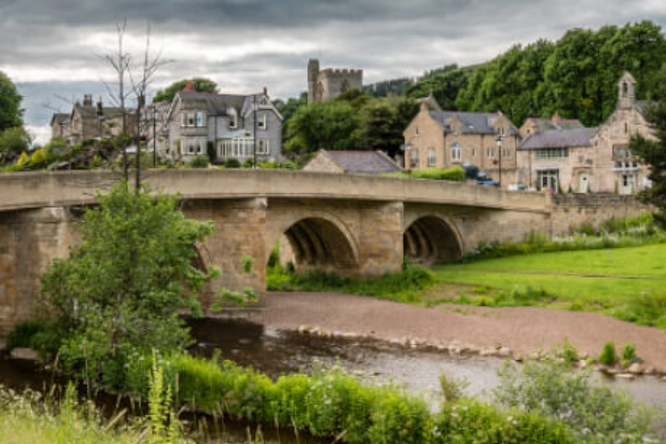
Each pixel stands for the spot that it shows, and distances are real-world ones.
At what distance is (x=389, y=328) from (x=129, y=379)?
11425mm

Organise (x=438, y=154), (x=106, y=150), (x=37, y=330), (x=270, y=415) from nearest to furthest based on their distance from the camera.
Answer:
(x=270, y=415), (x=37, y=330), (x=106, y=150), (x=438, y=154)

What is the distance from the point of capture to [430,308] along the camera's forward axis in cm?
2913

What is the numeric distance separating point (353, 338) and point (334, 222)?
10.0 metres

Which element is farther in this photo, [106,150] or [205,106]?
[205,106]

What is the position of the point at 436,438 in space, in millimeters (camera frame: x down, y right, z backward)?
(3684, 1747, -13151)

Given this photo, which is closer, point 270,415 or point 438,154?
point 270,415

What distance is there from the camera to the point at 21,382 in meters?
18.4

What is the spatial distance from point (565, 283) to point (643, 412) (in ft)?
58.8

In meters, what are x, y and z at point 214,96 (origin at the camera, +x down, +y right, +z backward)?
(-11.78, -11.18, -72.58)

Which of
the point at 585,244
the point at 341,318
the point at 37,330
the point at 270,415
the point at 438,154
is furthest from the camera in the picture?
the point at 438,154

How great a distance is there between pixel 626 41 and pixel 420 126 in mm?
21636

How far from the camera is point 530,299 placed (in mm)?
28663

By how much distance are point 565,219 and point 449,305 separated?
15.3 metres

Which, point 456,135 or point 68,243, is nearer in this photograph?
point 68,243

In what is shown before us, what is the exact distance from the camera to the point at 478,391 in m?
18.1

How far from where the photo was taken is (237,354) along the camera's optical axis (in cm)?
2235

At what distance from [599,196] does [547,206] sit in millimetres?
3347

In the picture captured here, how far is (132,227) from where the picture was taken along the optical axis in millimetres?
18038

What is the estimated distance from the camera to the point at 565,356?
21000 millimetres

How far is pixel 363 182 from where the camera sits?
34.2m

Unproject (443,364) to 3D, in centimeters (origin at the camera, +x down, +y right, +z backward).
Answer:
(396, 305, -2150)

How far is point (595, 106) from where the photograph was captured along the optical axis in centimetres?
7585
